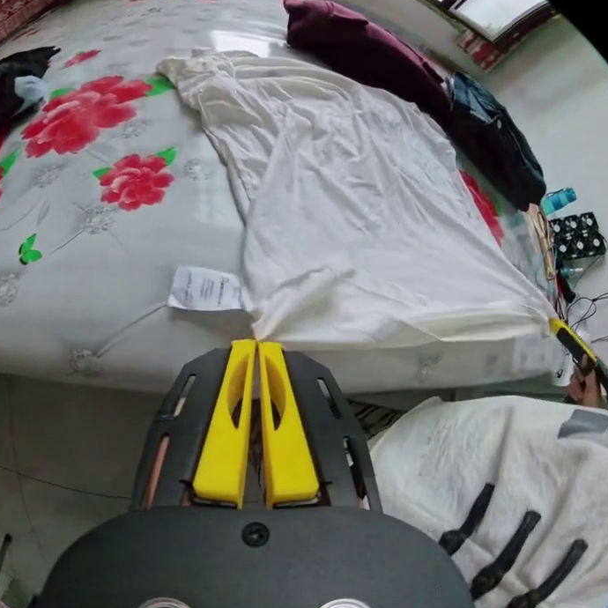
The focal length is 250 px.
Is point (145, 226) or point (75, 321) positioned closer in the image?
point (75, 321)

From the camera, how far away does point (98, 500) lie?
65.1 cm

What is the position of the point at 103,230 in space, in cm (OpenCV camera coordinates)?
(-21.7, -9.2, 21.3)

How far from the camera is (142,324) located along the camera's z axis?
21.2 cm

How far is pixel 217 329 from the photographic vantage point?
0.24 metres

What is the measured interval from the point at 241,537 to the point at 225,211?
0.981 feet

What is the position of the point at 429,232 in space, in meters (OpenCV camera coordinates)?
(0.227, -0.132, 0.416)

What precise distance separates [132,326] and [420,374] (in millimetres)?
385

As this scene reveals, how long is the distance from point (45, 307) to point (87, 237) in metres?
0.09

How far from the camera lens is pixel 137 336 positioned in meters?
0.21

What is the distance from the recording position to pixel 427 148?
538 millimetres

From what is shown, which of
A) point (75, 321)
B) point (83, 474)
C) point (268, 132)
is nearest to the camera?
point (75, 321)

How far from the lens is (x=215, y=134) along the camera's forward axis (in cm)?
30.2

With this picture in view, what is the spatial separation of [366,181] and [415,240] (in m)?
0.12

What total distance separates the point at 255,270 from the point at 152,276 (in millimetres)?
108

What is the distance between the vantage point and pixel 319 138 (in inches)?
14.74

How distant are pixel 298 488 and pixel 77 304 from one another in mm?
271

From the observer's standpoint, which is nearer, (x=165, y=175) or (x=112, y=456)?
(x=165, y=175)

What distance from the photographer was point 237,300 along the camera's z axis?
0.25 metres

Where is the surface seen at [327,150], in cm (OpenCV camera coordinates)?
(4.5, -25.2, 37.1)

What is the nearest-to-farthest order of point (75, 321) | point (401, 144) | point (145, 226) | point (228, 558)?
point (228, 558)
point (75, 321)
point (145, 226)
point (401, 144)

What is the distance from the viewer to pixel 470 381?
0.41 metres

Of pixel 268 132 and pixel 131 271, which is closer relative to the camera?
pixel 131 271
